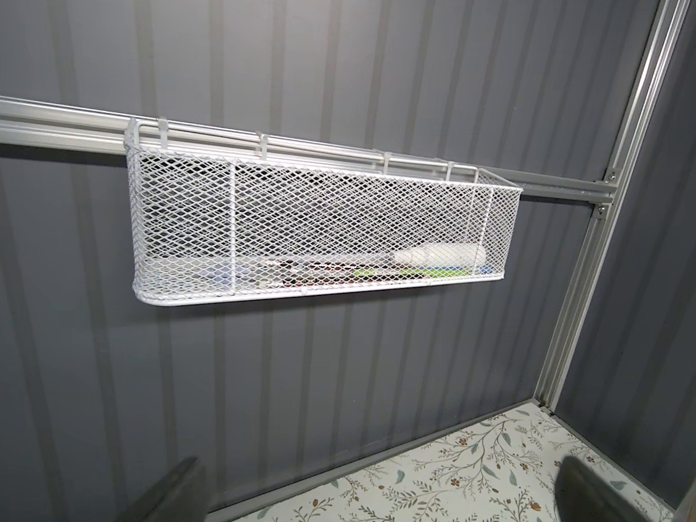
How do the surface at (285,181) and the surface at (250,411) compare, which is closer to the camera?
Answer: the surface at (285,181)
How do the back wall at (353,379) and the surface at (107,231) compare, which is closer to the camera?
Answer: the surface at (107,231)
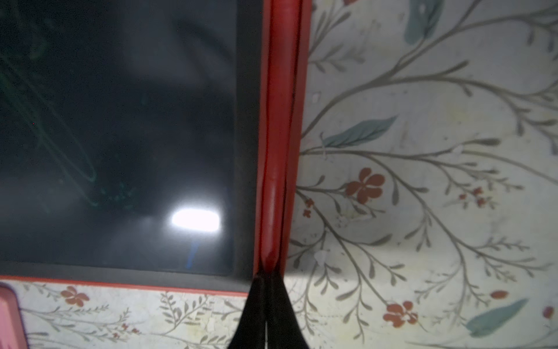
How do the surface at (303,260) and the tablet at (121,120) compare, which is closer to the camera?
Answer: the tablet at (121,120)
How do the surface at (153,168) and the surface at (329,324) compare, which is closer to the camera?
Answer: the surface at (153,168)
